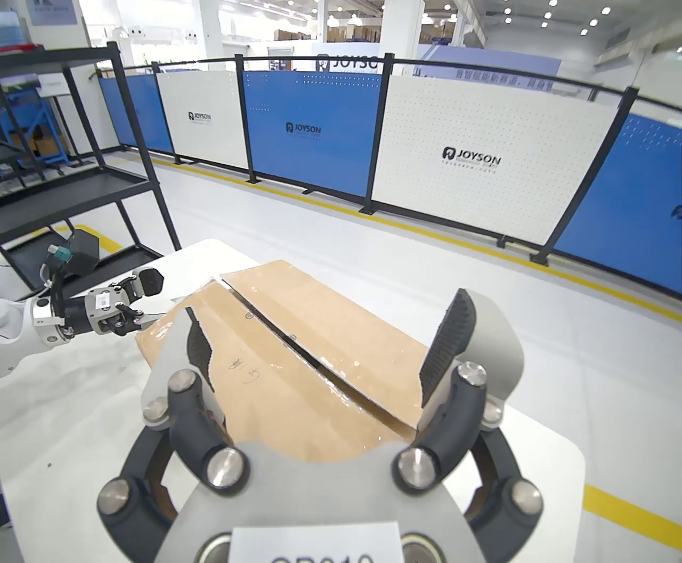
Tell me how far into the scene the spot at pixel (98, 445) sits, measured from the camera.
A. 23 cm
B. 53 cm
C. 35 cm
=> C. 35 cm
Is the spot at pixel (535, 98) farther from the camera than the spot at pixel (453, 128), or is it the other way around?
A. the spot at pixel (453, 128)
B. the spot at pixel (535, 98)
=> A. the spot at pixel (453, 128)
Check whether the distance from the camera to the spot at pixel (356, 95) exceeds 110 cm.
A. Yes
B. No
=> A. Yes
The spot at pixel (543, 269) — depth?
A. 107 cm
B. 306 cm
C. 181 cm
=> C. 181 cm
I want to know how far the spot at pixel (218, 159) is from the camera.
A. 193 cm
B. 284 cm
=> B. 284 cm
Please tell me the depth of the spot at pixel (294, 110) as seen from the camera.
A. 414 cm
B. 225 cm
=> B. 225 cm
